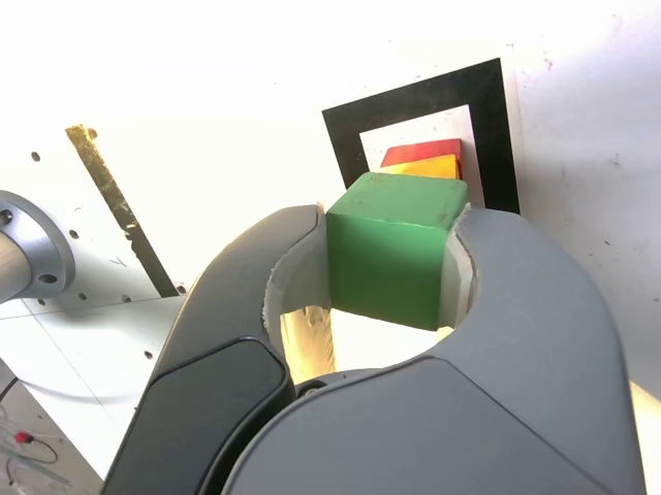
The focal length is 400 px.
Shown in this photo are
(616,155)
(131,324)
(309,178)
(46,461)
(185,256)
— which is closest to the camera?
(616,155)

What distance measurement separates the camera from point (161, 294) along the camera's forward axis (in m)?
0.35

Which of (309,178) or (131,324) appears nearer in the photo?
(309,178)

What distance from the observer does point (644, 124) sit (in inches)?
7.77

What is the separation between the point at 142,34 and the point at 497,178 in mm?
228

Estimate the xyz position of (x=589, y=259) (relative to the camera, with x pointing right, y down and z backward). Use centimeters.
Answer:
(15.5, 0.7, -23.7)

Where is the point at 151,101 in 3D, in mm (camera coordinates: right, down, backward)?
(-115, -96, -261)

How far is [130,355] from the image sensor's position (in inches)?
15.80

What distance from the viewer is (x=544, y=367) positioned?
0.06 meters

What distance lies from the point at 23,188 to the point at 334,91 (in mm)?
276

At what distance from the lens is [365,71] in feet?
0.72

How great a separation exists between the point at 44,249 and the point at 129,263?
7.4 cm

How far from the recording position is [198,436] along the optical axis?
0.06 meters

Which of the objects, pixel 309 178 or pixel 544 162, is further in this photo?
pixel 309 178

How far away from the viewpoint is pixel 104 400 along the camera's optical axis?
0.46 meters

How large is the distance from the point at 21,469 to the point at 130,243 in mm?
2744

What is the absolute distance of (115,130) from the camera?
279 mm

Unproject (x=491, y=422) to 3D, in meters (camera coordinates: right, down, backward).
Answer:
(0.022, 0.024, -0.054)

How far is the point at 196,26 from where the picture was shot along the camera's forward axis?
0.23 m

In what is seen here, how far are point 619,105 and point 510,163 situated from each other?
2.15 inches

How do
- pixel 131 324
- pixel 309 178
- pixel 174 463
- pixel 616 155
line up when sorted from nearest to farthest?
1. pixel 174 463
2. pixel 616 155
3. pixel 309 178
4. pixel 131 324

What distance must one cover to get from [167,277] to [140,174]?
0.293 ft

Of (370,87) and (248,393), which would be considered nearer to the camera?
(248,393)
